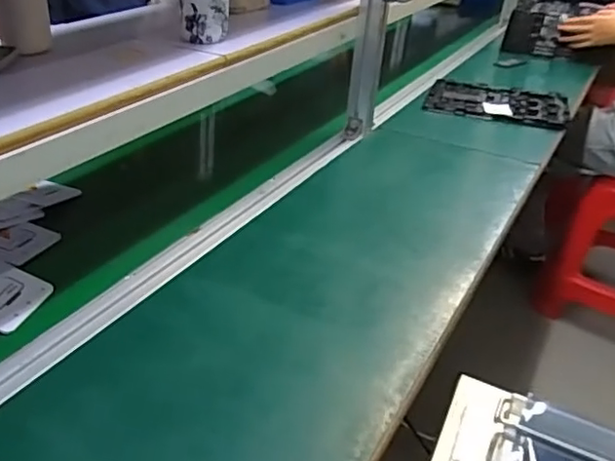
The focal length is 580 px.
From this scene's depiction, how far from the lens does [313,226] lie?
832 millimetres

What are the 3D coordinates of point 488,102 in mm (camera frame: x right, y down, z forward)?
(358, -265, 1285)

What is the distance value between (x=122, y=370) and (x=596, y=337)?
65.39 inches

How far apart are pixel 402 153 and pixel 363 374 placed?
61.2 cm

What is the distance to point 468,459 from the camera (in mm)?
562

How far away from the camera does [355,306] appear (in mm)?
671

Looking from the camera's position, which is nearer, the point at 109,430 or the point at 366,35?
the point at 109,430

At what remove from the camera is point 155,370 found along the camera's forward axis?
52.9cm

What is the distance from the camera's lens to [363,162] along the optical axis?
1.056 metres

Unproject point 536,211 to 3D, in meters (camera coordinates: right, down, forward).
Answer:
(0.661, -0.063, 1.913)

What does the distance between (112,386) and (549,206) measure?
1627mm

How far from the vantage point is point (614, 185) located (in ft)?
5.644

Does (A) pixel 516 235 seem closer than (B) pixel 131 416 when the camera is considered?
No

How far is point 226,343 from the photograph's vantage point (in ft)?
1.909

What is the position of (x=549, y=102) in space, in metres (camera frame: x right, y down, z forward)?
(0.479, -0.265, 1.305)

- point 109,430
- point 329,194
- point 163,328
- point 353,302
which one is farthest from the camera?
point 329,194

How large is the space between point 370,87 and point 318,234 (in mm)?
394

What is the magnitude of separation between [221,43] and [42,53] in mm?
233

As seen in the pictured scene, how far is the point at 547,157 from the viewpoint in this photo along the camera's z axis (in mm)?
1121

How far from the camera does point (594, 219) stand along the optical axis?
1765 mm

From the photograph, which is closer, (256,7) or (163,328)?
(163,328)

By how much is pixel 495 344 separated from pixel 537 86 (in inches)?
24.86

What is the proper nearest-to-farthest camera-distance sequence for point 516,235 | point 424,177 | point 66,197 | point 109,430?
point 109,430 → point 66,197 → point 424,177 → point 516,235
